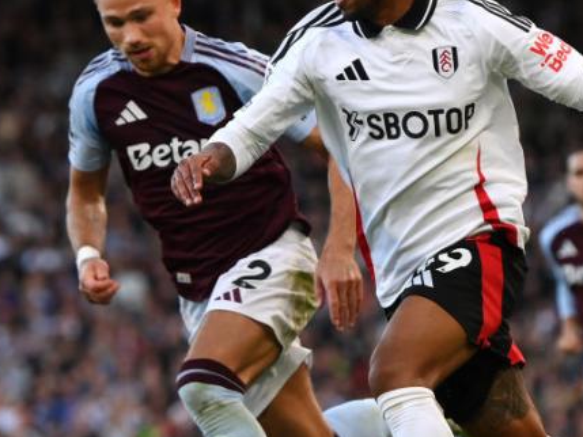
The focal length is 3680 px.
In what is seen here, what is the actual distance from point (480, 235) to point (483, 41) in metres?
0.69

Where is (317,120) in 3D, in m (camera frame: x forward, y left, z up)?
(14.02, -0.10, 0.37)

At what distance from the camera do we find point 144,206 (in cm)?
1562

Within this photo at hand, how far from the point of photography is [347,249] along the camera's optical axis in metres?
13.8

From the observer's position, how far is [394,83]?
1299cm

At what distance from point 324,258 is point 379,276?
485mm

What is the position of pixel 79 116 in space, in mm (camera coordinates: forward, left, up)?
(15640, 900, 436)

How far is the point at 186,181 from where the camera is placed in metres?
12.5

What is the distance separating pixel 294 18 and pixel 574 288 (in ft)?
131

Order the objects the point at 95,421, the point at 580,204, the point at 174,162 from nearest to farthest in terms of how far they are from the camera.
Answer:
1. the point at 174,162
2. the point at 580,204
3. the point at 95,421

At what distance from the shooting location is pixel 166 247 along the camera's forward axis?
15.7 meters

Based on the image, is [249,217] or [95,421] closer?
[249,217]

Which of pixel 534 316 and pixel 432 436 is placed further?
pixel 534 316

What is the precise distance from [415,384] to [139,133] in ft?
10.8

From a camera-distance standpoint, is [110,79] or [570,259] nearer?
[110,79]

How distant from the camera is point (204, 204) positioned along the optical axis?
50.6 feet

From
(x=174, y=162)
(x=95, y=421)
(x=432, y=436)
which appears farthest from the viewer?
(x=95, y=421)

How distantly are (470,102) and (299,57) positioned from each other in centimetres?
67

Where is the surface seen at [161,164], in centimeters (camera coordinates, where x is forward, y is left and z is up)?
(1540, 55, 22)

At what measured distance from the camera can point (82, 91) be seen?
614 inches

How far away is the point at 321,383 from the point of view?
49.1m

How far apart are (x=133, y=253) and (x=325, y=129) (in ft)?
133

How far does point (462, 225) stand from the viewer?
42.6ft
